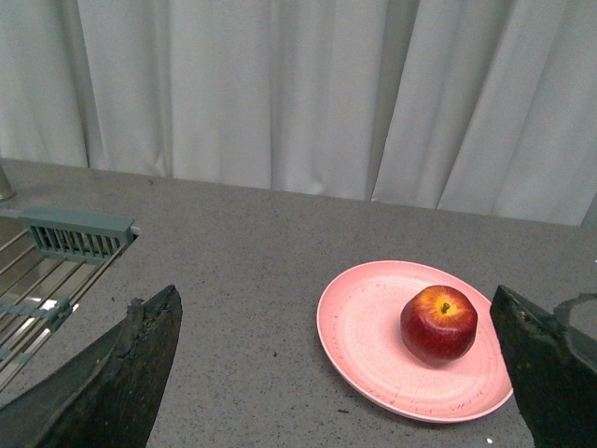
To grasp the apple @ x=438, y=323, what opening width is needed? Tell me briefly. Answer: It's about 8.4cm across.
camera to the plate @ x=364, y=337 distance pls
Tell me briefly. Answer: Close to 43.9cm.
